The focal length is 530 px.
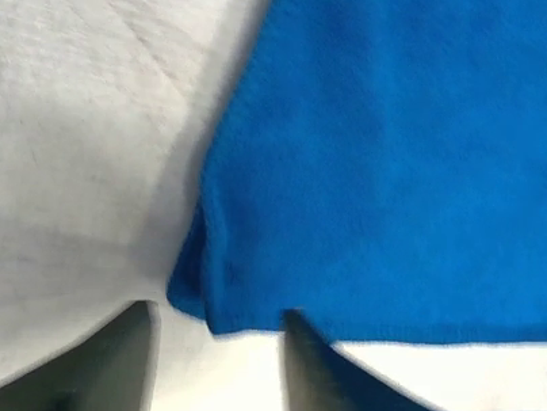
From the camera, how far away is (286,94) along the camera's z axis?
15.2 centimetres

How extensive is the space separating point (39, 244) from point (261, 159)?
66 millimetres

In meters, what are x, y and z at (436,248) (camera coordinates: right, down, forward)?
(0.064, 0.017, 0.215)

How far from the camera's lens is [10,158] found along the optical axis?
4.89 inches

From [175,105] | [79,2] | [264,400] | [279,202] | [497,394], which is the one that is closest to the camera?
[79,2]

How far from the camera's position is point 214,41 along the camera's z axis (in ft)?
0.456

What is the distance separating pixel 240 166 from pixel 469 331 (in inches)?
6.43

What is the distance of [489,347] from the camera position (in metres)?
0.292

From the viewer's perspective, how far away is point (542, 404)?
371mm

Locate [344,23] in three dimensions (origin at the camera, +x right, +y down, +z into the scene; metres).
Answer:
(0.019, -0.049, 0.151)

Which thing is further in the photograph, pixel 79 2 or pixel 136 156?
pixel 136 156

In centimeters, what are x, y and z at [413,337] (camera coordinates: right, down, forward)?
(6.2, 5.8, 23.7)

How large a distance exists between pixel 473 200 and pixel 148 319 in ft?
0.460

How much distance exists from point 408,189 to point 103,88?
0.362ft

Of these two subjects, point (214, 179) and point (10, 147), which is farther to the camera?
point (214, 179)

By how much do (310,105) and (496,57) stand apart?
0.072 meters

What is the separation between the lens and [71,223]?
0.456 ft

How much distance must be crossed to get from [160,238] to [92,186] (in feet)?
0.088

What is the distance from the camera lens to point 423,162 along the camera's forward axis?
7.47 inches

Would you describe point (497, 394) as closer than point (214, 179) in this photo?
No

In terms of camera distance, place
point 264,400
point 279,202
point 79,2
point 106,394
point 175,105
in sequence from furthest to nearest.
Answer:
1. point 264,400
2. point 279,202
3. point 175,105
4. point 79,2
5. point 106,394

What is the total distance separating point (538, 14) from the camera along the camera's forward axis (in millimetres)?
187

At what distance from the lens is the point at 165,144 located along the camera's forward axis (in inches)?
5.66
